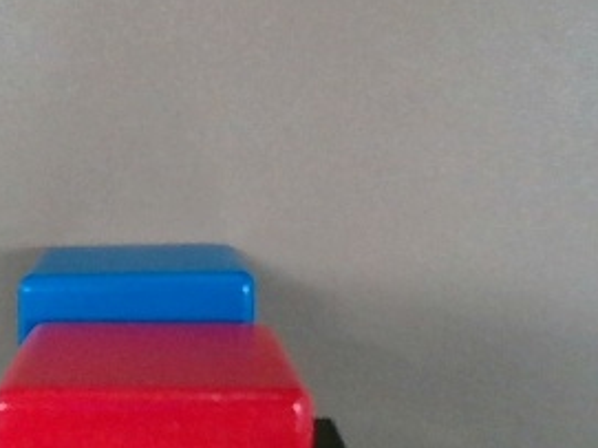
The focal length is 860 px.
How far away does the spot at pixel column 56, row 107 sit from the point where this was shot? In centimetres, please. 21.6
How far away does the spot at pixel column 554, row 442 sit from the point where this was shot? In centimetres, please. 25.1
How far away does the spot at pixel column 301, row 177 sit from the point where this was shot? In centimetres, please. 22.9
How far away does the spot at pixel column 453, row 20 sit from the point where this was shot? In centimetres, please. 23.2
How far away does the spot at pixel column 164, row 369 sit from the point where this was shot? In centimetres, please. 14.6
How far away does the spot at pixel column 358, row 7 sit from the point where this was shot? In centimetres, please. 22.7
